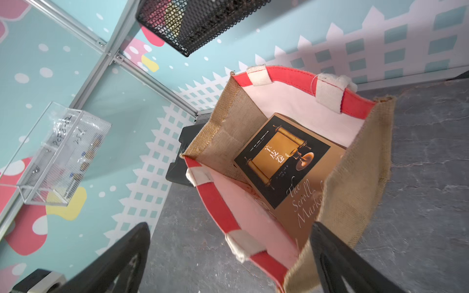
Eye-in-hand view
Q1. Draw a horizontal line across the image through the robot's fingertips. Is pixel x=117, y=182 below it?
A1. no

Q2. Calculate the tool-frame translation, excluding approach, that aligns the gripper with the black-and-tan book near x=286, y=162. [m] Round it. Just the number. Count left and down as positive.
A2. (-0.10, 0.08)

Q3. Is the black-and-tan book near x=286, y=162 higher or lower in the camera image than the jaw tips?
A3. higher

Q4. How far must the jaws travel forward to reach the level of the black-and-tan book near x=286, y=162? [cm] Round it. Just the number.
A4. 19

